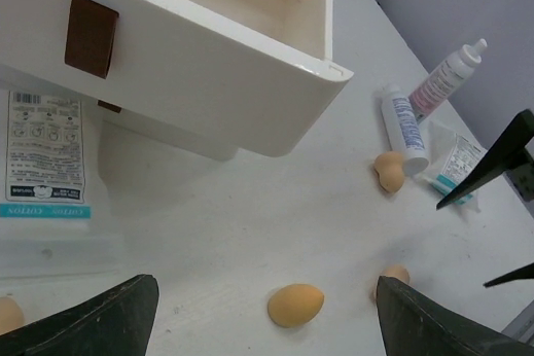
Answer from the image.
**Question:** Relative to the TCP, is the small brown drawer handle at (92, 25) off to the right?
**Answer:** no

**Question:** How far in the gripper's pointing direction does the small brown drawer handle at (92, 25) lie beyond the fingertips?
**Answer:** Approx. 11.5 cm.

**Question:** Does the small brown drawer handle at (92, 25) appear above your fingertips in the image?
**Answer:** Yes.

